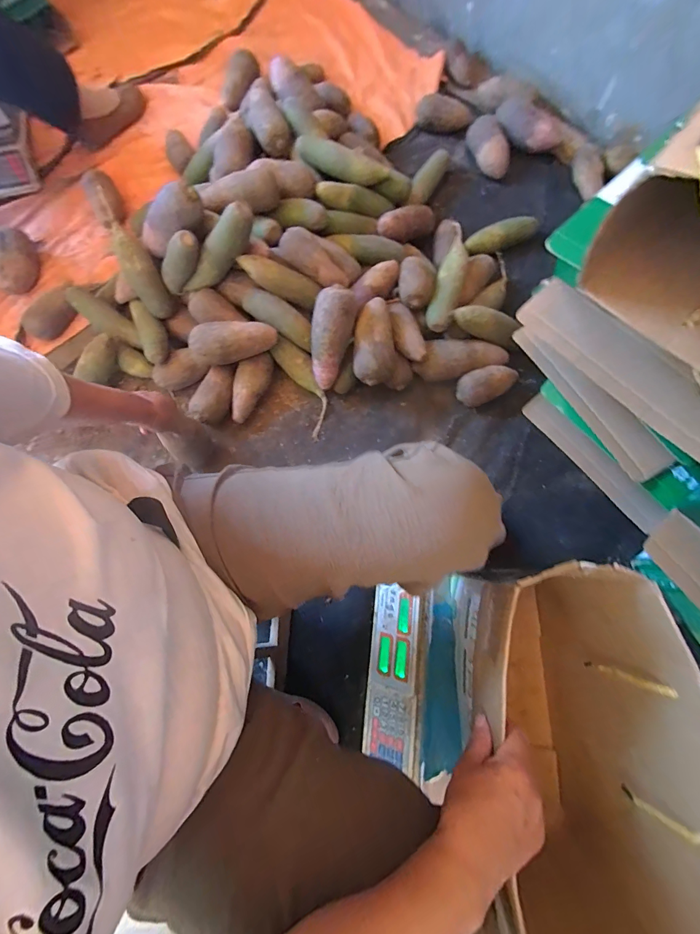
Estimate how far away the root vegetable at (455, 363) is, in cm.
81.2
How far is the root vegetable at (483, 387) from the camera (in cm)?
80.0
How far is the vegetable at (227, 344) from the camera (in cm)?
77.5
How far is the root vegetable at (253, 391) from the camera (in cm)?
81.4
